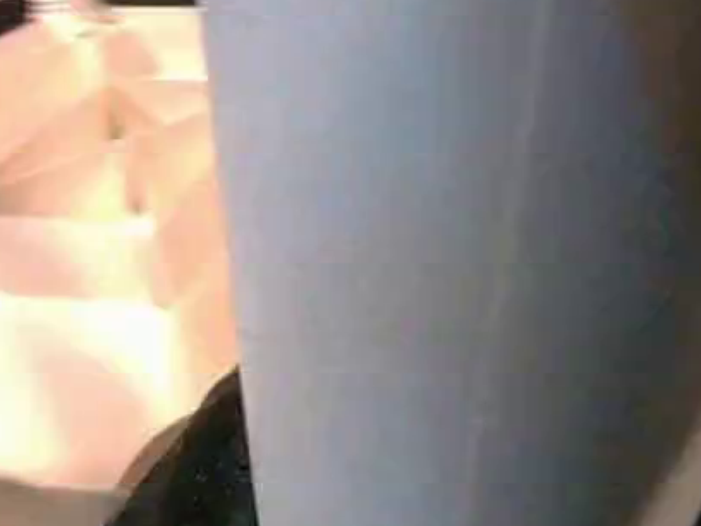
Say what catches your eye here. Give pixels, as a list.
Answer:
- tube (511, 282)

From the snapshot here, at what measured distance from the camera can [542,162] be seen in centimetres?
3.9

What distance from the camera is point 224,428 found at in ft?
0.27

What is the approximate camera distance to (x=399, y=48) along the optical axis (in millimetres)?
39

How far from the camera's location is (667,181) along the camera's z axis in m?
0.04

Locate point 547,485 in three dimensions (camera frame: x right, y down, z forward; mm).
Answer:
(15, 17, 51)

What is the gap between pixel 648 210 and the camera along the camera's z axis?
0.131 feet

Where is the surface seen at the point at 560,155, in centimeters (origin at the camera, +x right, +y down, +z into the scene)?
(1.2, -0.6, 3.9)

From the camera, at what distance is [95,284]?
25.9 cm

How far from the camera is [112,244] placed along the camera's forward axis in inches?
10.17

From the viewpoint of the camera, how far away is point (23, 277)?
0.26 meters
